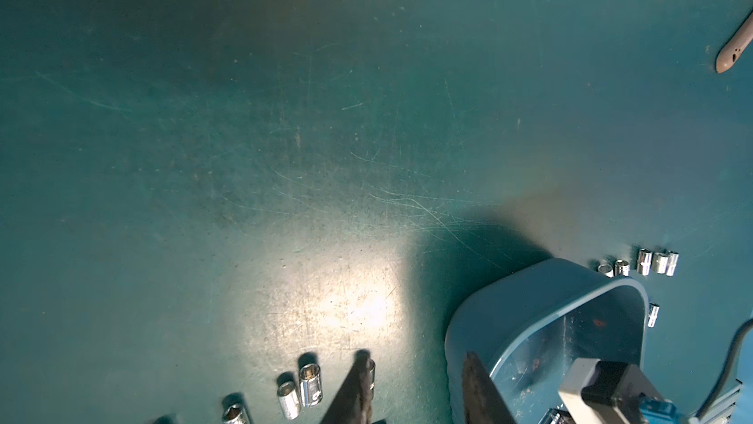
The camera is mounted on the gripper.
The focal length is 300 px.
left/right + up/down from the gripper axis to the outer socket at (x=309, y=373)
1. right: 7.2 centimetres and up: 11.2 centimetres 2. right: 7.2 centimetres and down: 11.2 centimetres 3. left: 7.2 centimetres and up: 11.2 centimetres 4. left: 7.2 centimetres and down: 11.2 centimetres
4
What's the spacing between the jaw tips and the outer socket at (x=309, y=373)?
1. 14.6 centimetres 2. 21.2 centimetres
1
